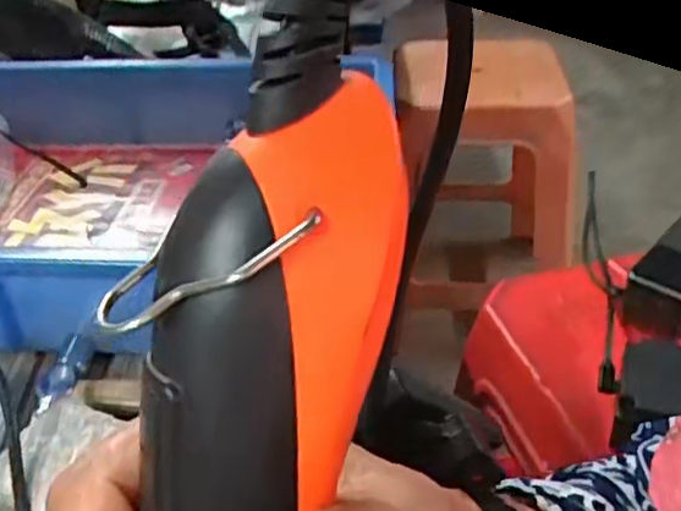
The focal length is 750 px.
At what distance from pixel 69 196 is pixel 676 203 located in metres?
1.73

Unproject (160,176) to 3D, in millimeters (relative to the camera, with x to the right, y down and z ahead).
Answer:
(-145, -64, 607)

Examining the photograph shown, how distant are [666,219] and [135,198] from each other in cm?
168.0

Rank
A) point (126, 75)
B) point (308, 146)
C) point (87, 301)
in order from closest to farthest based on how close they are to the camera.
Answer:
point (308, 146)
point (87, 301)
point (126, 75)

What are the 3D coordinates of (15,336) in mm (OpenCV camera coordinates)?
(-182, 45, 418)

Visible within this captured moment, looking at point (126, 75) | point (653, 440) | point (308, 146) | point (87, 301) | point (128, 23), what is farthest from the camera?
point (128, 23)

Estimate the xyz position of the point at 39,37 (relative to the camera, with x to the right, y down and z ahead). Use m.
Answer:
(-0.281, -0.204, 0.699)

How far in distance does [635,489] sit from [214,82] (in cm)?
44.1

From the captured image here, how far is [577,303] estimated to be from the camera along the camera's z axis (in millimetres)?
681

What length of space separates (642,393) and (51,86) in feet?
1.74

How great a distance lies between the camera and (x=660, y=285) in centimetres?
61.4

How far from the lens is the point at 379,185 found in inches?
4.94

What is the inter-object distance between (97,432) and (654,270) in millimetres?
472

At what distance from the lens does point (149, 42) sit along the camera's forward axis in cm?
92.4

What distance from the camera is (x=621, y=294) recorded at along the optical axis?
0.63 m

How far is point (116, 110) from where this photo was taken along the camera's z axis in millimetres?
665

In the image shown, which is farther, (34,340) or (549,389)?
(549,389)

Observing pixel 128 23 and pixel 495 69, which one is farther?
pixel 495 69

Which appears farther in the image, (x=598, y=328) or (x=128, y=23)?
(x=128, y=23)

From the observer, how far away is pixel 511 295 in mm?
675

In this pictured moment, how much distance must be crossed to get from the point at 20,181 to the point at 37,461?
0.33m

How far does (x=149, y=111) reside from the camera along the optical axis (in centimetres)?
65.7

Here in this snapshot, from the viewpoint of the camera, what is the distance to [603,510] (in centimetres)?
29.0
